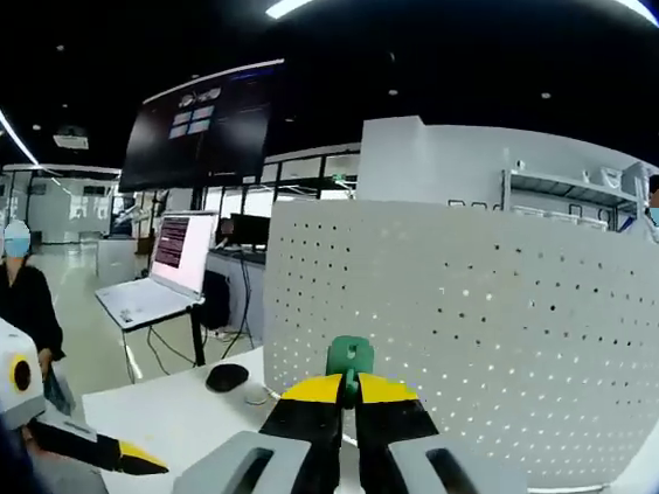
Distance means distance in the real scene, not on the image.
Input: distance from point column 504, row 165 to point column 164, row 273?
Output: Close to 2950mm.
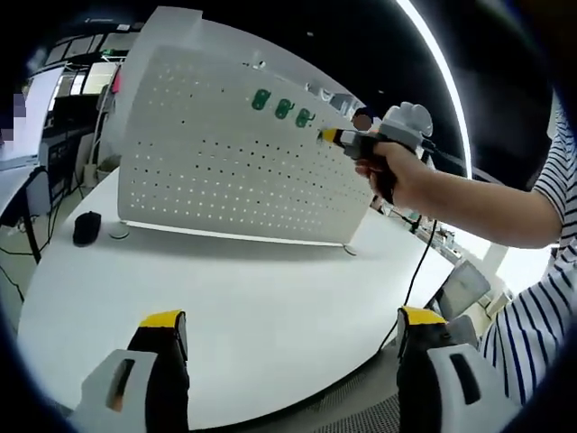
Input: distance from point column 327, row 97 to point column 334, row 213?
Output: Close to 2661mm.
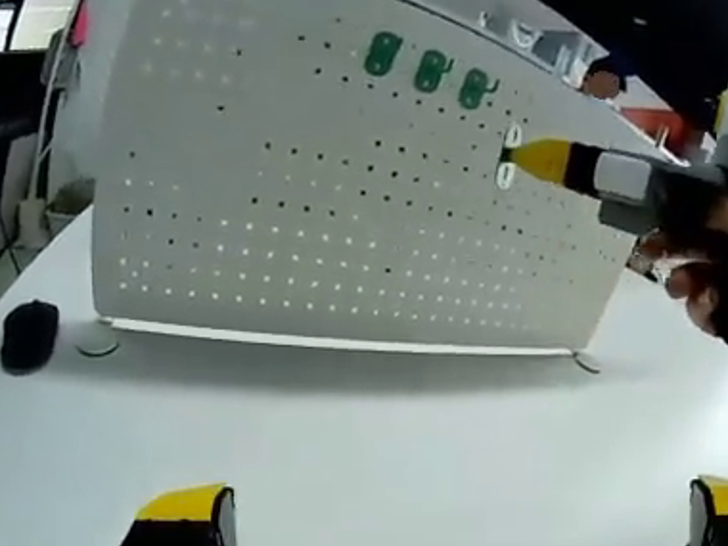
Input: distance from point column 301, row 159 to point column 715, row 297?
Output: Close to 343mm.
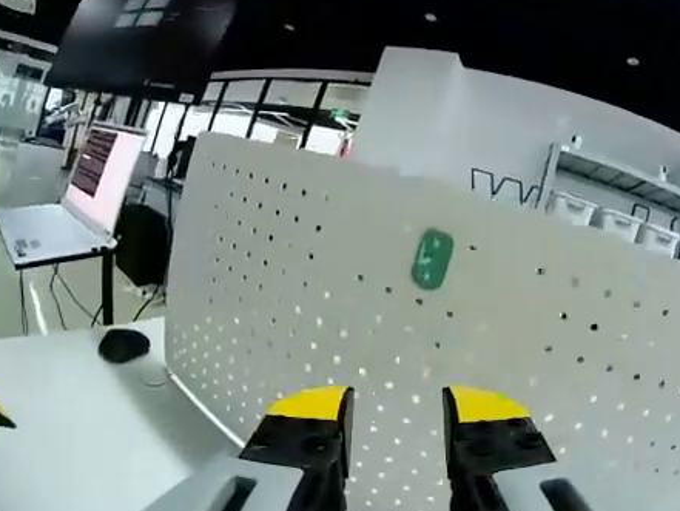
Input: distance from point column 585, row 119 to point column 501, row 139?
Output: Close to 780mm.
